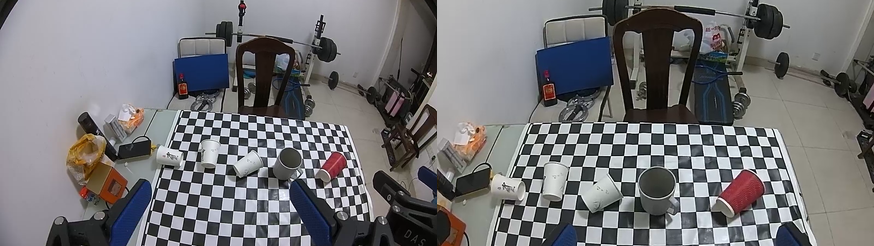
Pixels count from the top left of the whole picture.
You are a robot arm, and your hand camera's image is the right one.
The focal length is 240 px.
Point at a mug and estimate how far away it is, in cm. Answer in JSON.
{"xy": [657, 190], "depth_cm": 54.8}
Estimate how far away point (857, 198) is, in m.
1.406
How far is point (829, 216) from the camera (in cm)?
130.5
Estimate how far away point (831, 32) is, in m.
1.910
